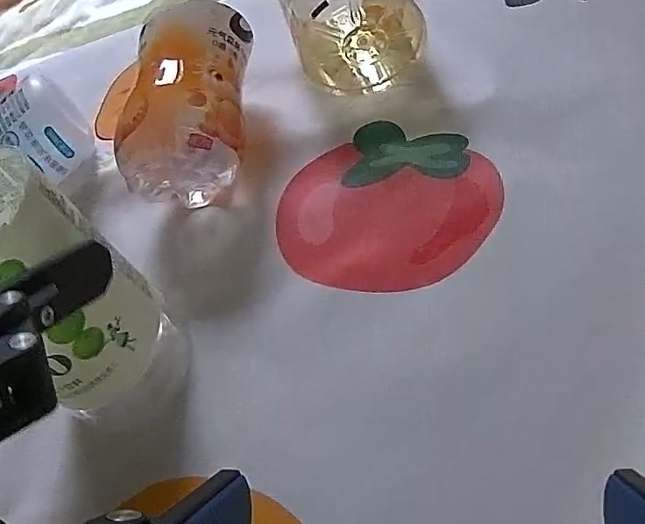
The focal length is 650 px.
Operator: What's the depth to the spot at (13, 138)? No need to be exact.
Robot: About 312 millimetres
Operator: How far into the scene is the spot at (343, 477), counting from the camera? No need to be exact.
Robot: About 209 millimetres
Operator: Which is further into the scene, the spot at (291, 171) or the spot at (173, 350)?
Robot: The spot at (291, 171)
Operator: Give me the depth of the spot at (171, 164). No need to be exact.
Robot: About 268 millimetres
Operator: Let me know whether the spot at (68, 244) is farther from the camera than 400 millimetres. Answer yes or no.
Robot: No
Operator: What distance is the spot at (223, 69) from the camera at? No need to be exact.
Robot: About 285 millimetres
